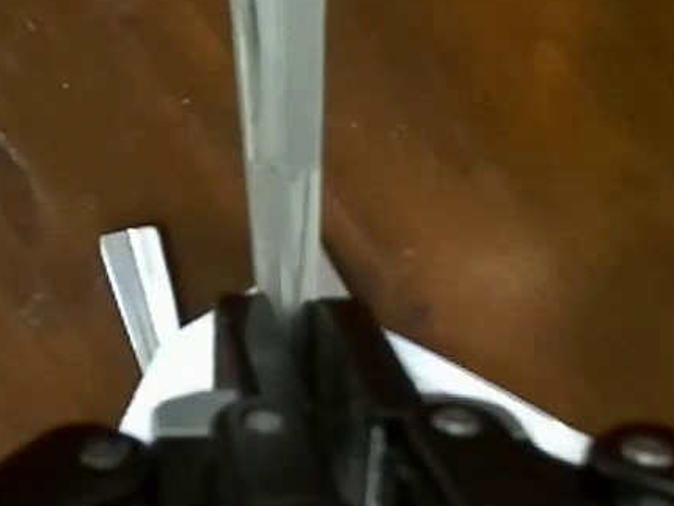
Prompt: If I'm looking through this camera, how far away is the silver spoon at [280, 36]?
A. 29.8 centimeters
B. 16.1 centimeters
Response: B.

Prompt: Compare the depth of the spot at [102, 228] and the spot at [360, 436]. Which is farther?
A. the spot at [360, 436]
B. the spot at [102, 228]
Response: B.

Prompt: With the spot at [366, 407] as zero, what's the depth of the spot at [593, 327]?
A. 17.4 centimeters
B. 32.2 centimeters
Response: A.

Prompt: How far is the spot at [74, 344] located from the silver spoon at [280, 36]?
A. 20.5 centimeters
B. 40.0 centimeters
Response: A.

Prompt: Looking at this photo, what's the depth of the spot at [74, 344]?
A. 141.5 centimeters
B. 88.4 centimeters
C. 55.2 centimeters
D. 34.4 centimeters
Response: D.

Prompt: Find the distance between the spot at [252, 396] and the camera.
A. 3.1 centimeters
B. 13.6 centimeters
C. 6.5 centimeters
D. 1.5 centimeters
Response: B.

Prompt: For this image, determine the depth of the spot at [137, 63].
A. 31.9 centimeters
B. 52.9 centimeters
C. 19.2 centimeters
D. 87.7 centimeters
Response: A.

